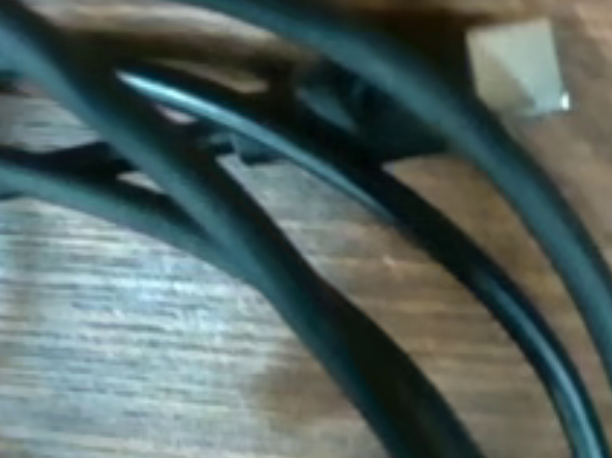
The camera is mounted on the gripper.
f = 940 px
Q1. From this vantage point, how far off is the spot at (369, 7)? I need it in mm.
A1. 83

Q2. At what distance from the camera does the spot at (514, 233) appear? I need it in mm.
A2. 92

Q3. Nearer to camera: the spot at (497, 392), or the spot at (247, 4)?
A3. spot at (247, 4)

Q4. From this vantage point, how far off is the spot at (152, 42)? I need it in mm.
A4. 90

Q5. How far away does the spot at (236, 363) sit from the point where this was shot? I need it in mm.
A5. 109

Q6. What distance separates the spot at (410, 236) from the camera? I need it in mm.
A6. 89

